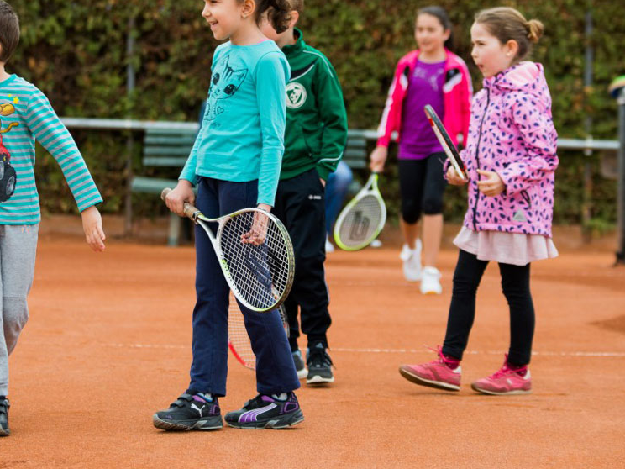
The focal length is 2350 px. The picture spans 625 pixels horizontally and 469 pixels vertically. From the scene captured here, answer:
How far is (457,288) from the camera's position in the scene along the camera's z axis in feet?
32.6

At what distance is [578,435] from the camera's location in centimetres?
837

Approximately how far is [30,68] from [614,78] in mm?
5393

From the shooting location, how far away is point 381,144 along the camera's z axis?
589 inches

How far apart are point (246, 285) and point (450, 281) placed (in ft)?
30.4

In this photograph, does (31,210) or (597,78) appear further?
(597,78)

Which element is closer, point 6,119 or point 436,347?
point 6,119

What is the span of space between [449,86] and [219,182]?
6927 millimetres

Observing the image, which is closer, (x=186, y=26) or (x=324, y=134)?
(x=324, y=134)

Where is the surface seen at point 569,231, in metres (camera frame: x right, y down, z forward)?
(2.42, -0.03, 22.13)

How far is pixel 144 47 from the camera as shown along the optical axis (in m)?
21.6

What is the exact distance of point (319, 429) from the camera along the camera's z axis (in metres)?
8.35

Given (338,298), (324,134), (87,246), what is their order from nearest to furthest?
(324,134) < (338,298) < (87,246)

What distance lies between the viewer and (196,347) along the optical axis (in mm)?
8229

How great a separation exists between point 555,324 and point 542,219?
410cm

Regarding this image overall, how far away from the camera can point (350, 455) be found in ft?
24.9

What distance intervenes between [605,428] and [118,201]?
534 inches

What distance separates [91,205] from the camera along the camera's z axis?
794cm

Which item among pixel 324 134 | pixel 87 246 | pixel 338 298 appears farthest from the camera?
pixel 87 246

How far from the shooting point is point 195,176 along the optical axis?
8.43 m

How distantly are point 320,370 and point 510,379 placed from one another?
2.66ft

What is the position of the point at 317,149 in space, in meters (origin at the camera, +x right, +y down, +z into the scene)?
(0.02, -0.36, 10.02)

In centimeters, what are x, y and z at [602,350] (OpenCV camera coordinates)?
(150, 60, 1214)
